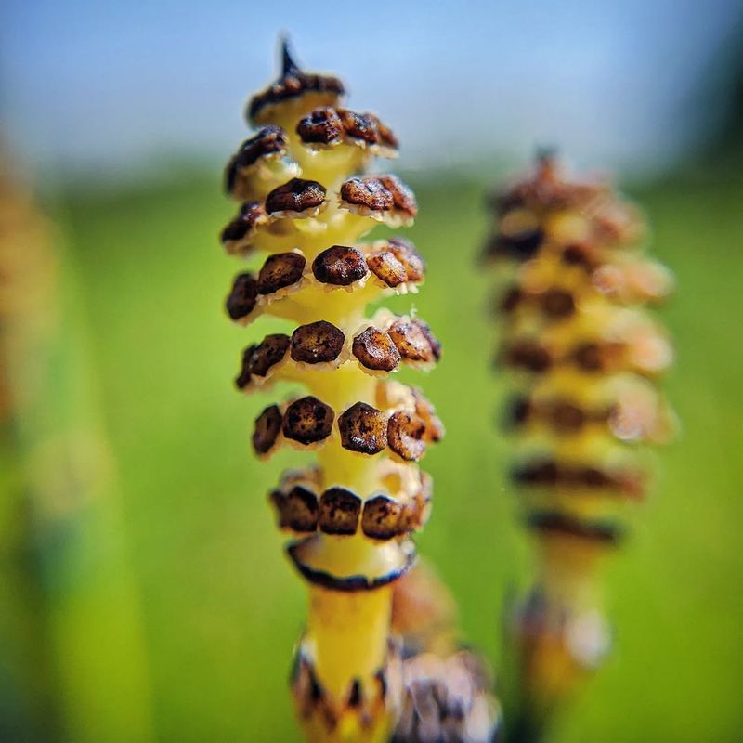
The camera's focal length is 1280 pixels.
How far is the horsetail cone at 333,379 from me, looking through this camera? Reply in plain English.
Answer: From the lens, the horsetail cone at 333,379 is about 1.5 in away.
How far is the spot at 607,277 from me, looking through this camera? Reply in plain English.
Answer: From the lens, the spot at 607,277 is about 1.9 in away.
How far is the spot at 367,123 from me, looking through this camera? Reply in plain English.
Answer: From the lens, the spot at 367,123 is about 1.4 in away.
How far is the spot at 575,546 from me, looking through this camera? Reply in plain English.
Answer: From the lens, the spot at 575,546 is about 2.2 in away.
